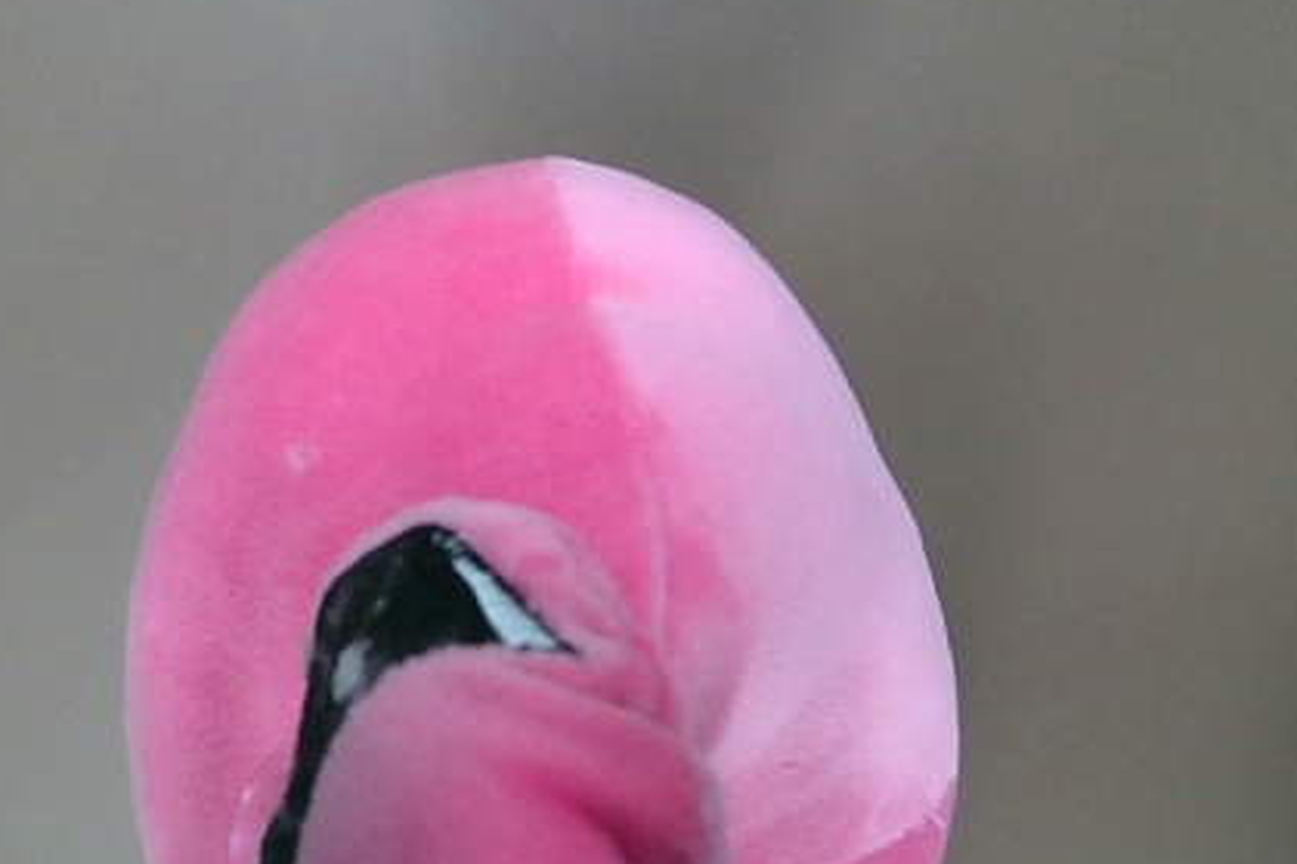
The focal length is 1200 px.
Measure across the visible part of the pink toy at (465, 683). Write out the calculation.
True size ~ 11.7 cm
Edge pixels: (148, 835), (889, 482)
Apparent size = sqrt((889 - 148)**2 + (835 - 482)**2) = 821 px
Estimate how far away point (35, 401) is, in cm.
45.7
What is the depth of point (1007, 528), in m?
0.518
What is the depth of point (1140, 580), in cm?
53.4
